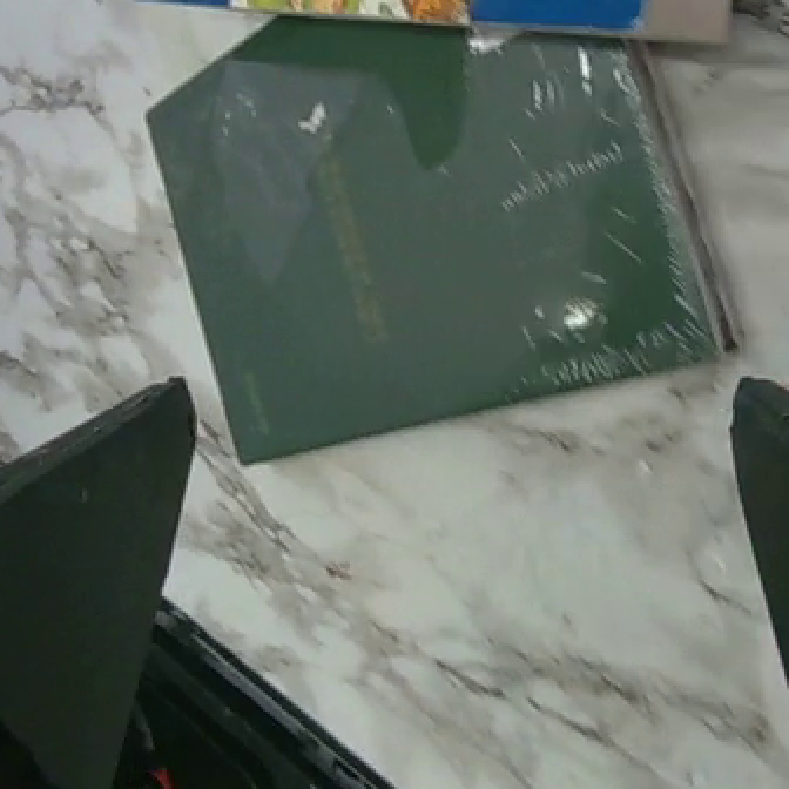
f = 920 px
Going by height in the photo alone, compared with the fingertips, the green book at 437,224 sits higher.
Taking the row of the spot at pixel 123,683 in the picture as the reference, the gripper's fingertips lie above it.
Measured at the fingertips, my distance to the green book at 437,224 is 14.1 centimetres.
